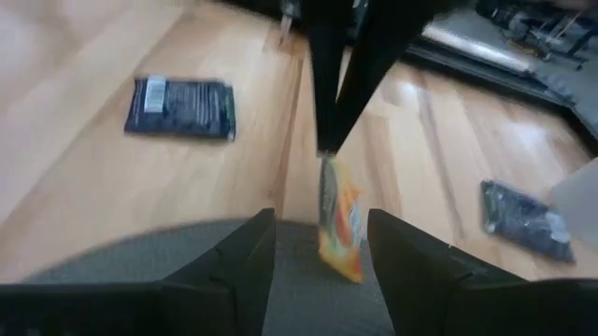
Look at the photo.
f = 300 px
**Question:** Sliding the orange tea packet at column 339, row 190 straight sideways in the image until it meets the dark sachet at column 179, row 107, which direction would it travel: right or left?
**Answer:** Left

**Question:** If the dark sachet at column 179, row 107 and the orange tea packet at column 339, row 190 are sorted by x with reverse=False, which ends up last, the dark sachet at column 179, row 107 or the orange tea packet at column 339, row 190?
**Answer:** The orange tea packet

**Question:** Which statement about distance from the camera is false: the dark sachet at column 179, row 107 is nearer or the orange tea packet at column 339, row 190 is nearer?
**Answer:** The dark sachet is nearer

